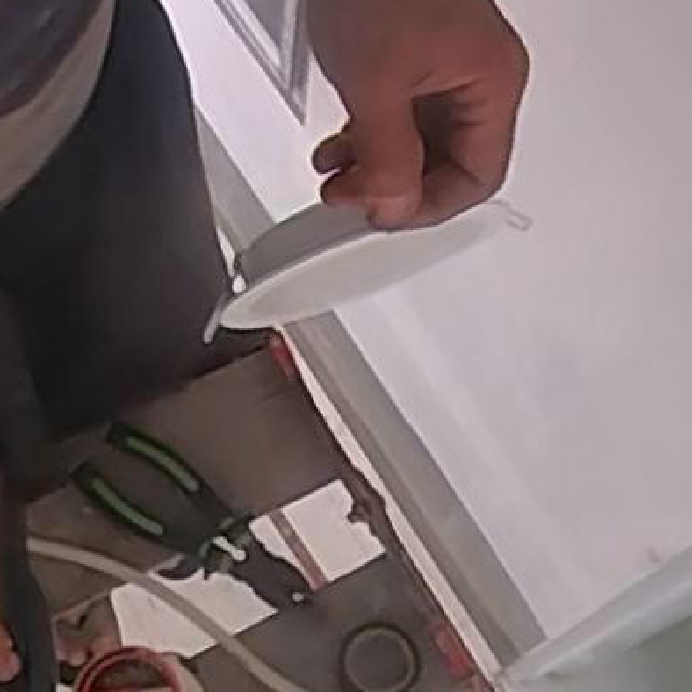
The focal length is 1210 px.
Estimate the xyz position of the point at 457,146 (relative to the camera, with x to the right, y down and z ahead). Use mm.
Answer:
(41, -74, 457)

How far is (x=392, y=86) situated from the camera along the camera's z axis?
0.427 m

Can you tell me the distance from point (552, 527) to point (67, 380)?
50.78 inches

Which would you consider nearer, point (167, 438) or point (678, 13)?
point (167, 438)

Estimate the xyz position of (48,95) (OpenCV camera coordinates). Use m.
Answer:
(-0.103, -0.087, 0.416)

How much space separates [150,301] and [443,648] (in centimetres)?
25.6

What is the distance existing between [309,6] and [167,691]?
1.272 ft

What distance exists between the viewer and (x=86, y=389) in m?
0.683

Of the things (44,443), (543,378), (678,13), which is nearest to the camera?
(44,443)

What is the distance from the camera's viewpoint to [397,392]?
2.127 m

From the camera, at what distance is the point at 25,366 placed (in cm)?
61.6

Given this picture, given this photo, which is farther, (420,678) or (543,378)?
(543,378)

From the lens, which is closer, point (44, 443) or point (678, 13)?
point (44, 443)

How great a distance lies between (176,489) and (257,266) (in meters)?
0.209

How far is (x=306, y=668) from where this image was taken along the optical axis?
27.16 inches

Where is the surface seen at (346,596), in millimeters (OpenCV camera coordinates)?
(0, 150, 725)

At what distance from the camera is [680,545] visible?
151.1cm

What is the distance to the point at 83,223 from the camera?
58.7 centimetres

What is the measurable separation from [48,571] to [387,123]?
1.257 ft

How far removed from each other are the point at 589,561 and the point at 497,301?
415mm

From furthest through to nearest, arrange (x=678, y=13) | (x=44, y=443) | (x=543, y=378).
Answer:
(x=543, y=378) → (x=678, y=13) → (x=44, y=443)

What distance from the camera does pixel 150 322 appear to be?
696mm

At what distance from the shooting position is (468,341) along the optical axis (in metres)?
1.862
